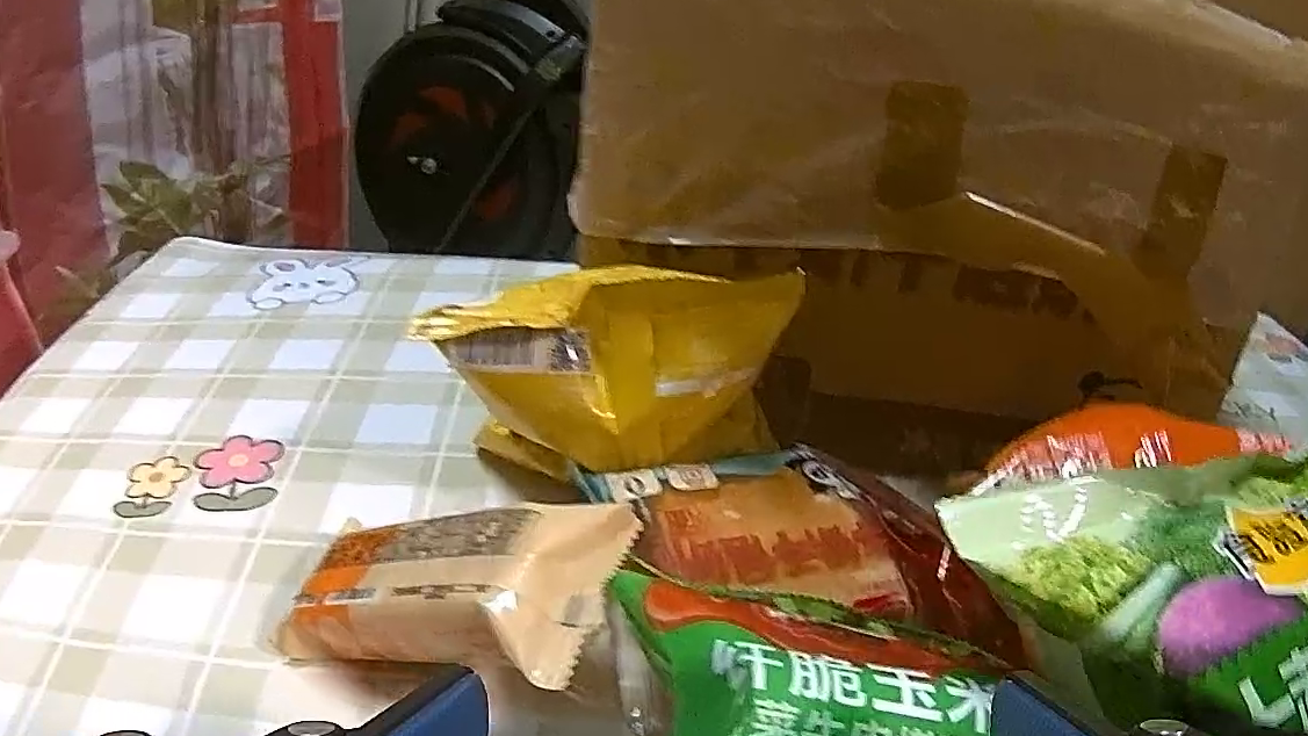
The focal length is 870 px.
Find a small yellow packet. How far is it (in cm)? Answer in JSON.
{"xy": [611, 368], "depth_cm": 26.0}
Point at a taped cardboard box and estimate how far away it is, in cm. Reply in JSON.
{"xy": [1030, 174], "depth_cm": 27.6}
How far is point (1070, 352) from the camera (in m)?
0.321
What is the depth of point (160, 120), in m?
0.702
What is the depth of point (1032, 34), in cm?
24.7
